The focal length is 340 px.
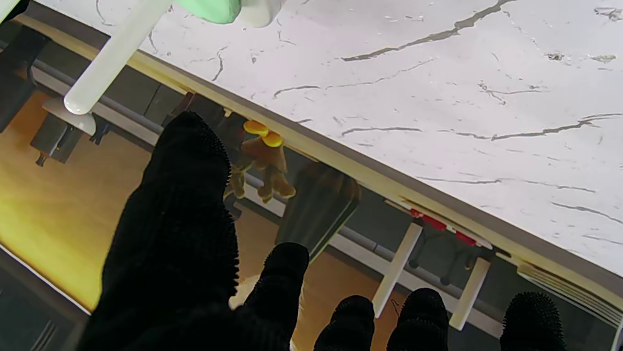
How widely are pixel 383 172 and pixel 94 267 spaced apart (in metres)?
0.637

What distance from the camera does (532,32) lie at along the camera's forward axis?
13.9 centimetres

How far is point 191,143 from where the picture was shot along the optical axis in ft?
0.278

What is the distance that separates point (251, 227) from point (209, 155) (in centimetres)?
62.6

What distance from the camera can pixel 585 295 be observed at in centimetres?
56.3

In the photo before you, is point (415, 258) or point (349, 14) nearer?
point (349, 14)

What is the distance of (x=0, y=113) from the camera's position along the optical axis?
32.66 inches

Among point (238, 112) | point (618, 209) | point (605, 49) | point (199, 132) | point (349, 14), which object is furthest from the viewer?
point (238, 112)

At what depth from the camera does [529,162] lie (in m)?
0.225

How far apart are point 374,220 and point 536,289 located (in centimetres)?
30.3

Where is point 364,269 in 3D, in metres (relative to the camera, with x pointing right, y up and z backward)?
(0.100, -0.175, -0.631)

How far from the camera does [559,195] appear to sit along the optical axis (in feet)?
0.785

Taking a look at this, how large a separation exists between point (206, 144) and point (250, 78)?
0.311m

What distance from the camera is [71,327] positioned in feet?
2.350

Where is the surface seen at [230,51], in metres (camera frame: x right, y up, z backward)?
(-0.079, 0.121, -0.341)

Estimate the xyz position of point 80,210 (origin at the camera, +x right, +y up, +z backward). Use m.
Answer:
(-0.505, -0.076, -0.766)

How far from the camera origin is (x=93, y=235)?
0.751m

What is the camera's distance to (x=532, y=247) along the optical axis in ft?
1.929

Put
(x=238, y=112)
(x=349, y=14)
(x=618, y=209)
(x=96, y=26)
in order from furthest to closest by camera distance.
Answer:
(x=238, y=112)
(x=96, y=26)
(x=618, y=209)
(x=349, y=14)

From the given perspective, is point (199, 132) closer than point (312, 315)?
Yes

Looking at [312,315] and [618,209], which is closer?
[618,209]

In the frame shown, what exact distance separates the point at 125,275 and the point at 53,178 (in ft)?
2.981

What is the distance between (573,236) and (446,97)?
0.625ft
